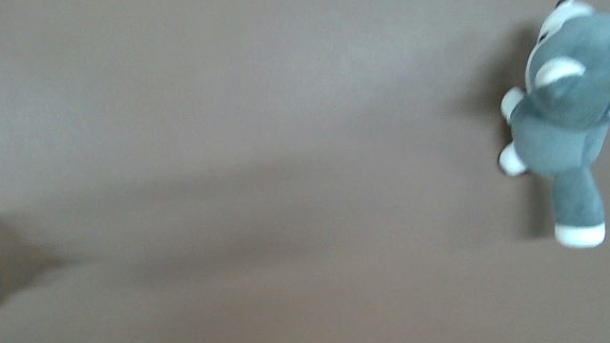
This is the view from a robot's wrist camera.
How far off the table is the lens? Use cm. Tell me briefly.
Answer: The lens's height over the table is 57.0 cm.
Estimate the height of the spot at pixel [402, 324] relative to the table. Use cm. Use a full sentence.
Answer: Relative to the table, the height of the spot at pixel [402, 324] is 0.0 cm.
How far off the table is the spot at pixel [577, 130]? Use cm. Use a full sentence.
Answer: Measured up from the table, the spot at pixel [577, 130] is at 10.2 cm.
